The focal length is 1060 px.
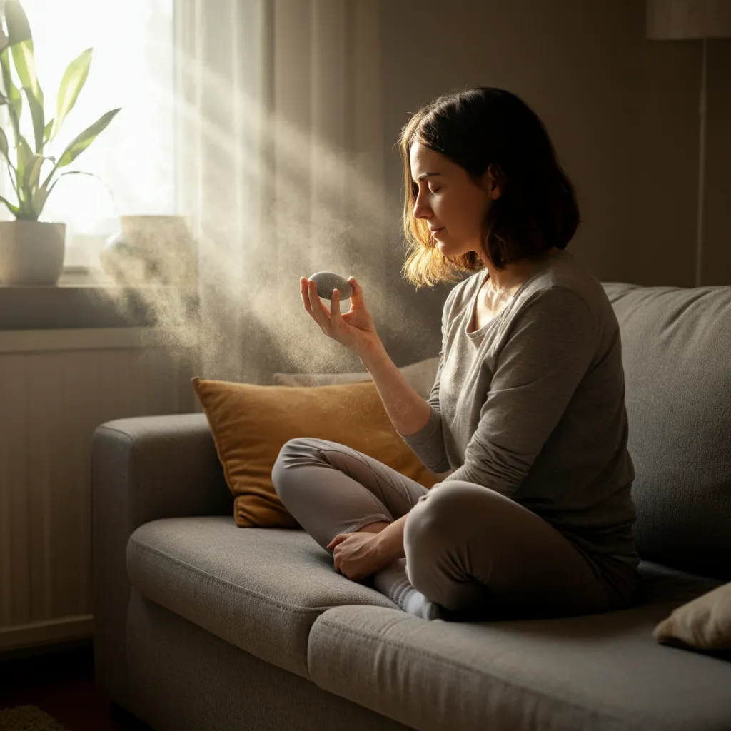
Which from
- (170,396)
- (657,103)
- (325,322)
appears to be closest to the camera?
(325,322)

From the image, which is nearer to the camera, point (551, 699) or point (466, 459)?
point (551, 699)

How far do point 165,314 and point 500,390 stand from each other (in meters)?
1.33

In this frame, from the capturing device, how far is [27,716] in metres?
2.17

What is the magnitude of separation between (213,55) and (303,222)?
47cm

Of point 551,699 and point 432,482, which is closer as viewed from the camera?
point 551,699

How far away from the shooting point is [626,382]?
1913 millimetres

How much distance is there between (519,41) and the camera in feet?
10.6

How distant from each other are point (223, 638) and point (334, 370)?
1.12 m

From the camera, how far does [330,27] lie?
2.75 metres

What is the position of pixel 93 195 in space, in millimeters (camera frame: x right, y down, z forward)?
(-683, -425, 2652)

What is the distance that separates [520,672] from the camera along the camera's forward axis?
1.17m

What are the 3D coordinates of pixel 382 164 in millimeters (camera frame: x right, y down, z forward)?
(46, -556, 2926)

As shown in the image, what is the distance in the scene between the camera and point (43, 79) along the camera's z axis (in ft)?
8.47

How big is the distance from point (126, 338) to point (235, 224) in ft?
1.33

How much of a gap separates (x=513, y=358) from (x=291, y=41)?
5.01 ft

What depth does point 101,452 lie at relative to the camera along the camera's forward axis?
2.19 meters

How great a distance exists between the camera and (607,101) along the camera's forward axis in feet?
11.3

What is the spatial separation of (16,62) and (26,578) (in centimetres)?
120

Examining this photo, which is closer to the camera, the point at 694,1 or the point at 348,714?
the point at 348,714

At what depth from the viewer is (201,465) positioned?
2180 mm

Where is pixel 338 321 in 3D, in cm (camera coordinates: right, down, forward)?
(-5, -7, 178)

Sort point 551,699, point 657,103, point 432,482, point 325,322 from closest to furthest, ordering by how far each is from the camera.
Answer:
1. point 551,699
2. point 325,322
3. point 432,482
4. point 657,103
